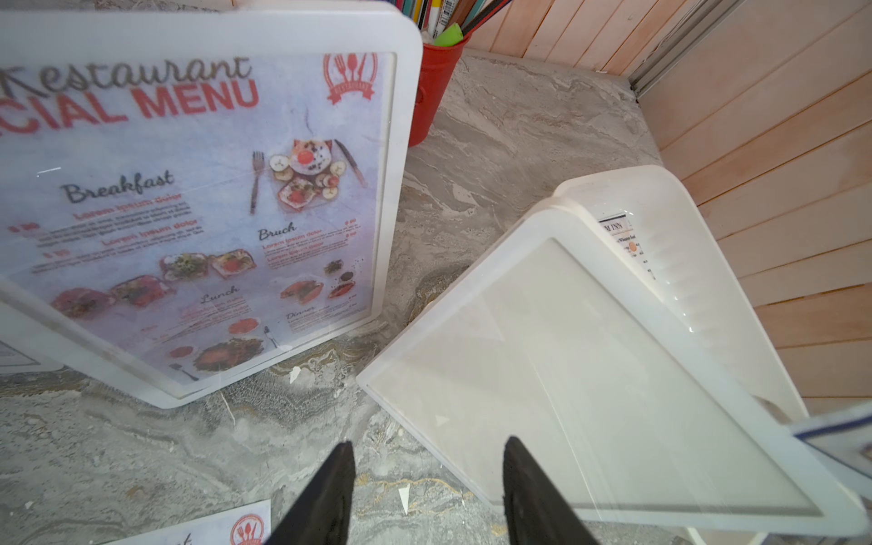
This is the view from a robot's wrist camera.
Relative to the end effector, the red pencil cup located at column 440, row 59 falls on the right.
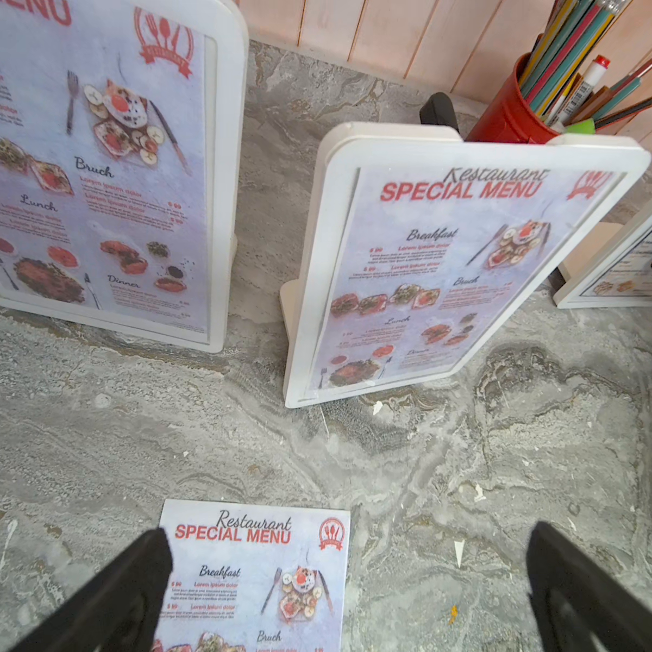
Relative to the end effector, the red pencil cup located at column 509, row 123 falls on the right.
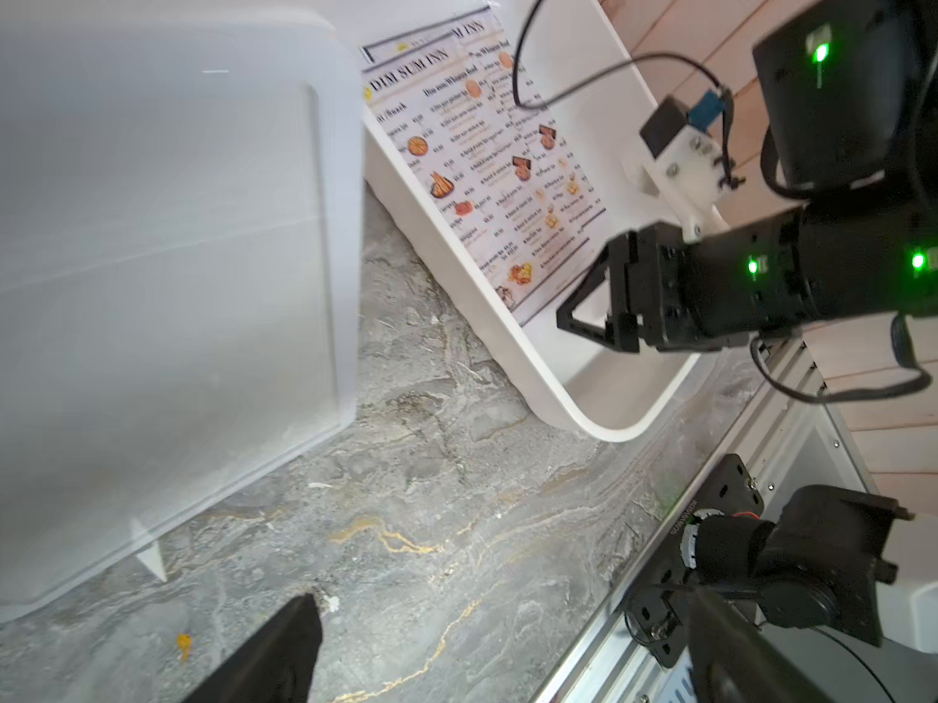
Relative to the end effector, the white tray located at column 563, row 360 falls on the right.
